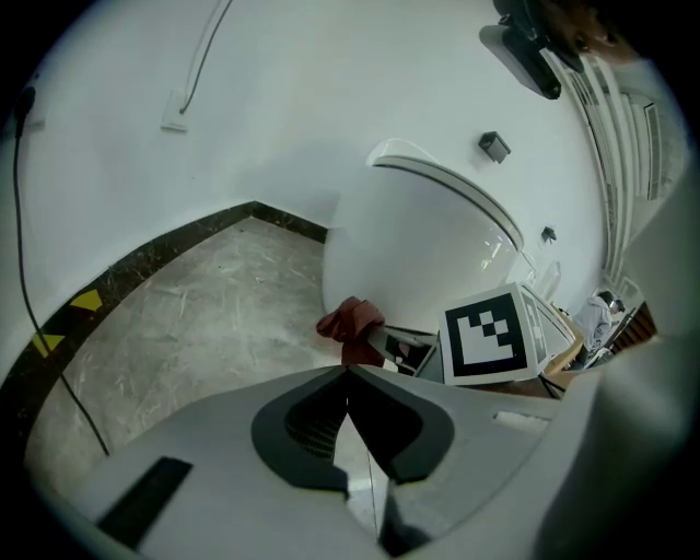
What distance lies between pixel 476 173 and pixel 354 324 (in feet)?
3.923

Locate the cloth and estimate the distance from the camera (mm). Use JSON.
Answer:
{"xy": [351, 326], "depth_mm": 200}

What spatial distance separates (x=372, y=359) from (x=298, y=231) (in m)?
0.856

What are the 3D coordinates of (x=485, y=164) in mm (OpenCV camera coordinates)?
(851, -722, 722)

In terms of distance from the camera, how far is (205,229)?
1.525ft

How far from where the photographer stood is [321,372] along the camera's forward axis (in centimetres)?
9.3

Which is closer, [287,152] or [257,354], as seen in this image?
[257,354]

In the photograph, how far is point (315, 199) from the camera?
834 millimetres

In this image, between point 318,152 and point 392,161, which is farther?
point 318,152

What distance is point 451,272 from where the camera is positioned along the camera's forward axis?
214 mm

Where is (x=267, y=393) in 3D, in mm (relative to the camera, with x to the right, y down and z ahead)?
(-39, 54, 65)

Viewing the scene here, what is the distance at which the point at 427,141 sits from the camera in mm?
681

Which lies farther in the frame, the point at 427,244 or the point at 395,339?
the point at 427,244

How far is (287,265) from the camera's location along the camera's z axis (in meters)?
0.608

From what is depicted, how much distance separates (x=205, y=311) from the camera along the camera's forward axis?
30.5 centimetres

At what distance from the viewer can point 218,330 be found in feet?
0.950

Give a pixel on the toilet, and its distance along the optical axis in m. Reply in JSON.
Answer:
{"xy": [417, 253], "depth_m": 0.231}

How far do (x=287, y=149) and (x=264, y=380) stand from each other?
3.179ft

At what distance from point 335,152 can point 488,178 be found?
966 mm
